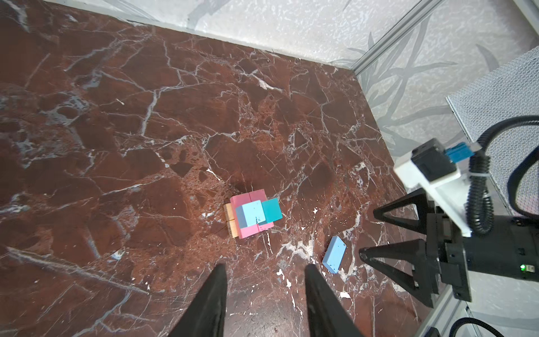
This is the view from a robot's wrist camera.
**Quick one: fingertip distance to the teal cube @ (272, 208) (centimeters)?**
19.0 centimeters away.

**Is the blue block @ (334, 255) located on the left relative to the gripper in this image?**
no

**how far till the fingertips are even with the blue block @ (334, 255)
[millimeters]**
195 millimeters in the pointing direction.

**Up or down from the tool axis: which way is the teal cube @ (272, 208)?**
The gripper should go down.

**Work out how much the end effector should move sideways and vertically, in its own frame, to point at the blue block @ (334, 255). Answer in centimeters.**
You'd move 13.1 centimeters right and 22.0 centimeters down.

